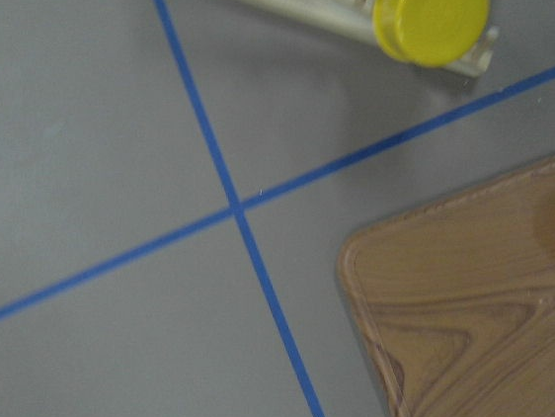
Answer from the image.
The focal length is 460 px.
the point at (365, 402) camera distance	41 cm
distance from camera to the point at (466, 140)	40 cm
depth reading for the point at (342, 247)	40 cm
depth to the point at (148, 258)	42 cm
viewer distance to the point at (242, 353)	42 cm
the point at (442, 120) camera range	40 cm
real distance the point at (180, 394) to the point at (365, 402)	17 cm
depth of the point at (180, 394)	42 cm
